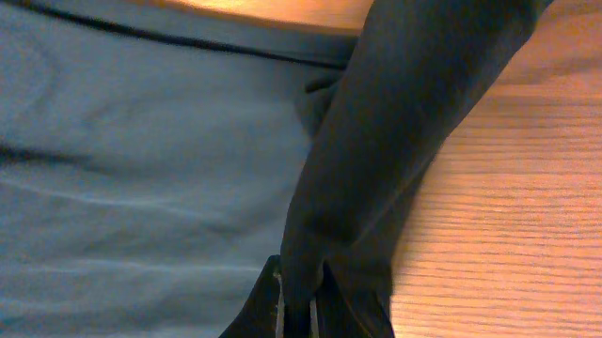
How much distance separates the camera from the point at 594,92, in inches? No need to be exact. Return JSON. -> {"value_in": 5}
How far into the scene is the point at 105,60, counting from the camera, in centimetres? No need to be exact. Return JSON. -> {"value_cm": 15}
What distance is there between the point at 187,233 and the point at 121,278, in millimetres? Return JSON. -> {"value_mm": 51}
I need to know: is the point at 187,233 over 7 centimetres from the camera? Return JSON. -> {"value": true}
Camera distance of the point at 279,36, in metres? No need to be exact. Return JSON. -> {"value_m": 0.14}
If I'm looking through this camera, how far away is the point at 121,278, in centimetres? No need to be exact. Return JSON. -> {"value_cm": 18}
